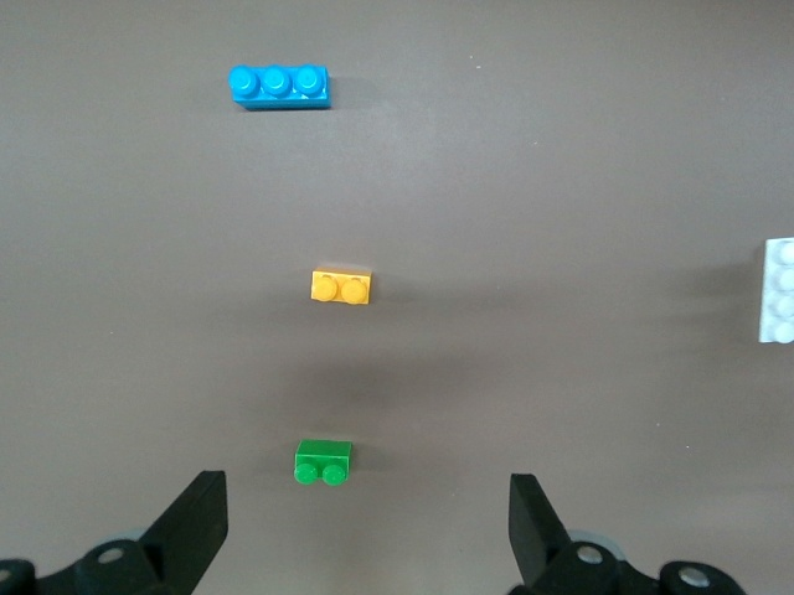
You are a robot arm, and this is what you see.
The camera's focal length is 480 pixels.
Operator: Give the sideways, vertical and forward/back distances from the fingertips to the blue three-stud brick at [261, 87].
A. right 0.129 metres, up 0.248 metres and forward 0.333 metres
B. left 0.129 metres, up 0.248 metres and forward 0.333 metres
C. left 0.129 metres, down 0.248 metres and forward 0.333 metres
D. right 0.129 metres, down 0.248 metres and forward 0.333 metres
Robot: B
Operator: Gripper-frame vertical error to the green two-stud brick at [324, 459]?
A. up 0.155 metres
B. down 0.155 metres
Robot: B
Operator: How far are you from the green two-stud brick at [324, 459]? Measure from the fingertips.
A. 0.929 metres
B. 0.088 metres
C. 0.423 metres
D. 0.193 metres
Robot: C
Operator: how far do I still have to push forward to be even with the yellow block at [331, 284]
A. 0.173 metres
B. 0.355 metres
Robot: B
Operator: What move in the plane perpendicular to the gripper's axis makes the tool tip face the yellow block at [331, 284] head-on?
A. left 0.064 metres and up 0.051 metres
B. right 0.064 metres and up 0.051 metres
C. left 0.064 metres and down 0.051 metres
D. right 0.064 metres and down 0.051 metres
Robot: A
